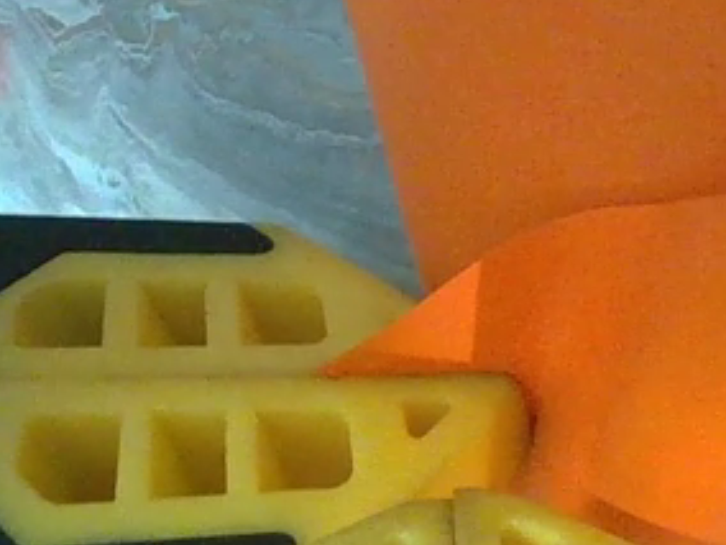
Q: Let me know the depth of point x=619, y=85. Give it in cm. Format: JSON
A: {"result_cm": 10.0}
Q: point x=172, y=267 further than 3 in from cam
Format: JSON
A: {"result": true}
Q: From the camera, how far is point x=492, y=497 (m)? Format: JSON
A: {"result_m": 0.091}
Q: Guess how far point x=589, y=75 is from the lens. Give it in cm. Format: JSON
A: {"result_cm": 10.2}
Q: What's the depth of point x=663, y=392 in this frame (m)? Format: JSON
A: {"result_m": 0.103}
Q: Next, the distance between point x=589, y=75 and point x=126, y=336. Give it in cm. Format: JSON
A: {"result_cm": 6.0}
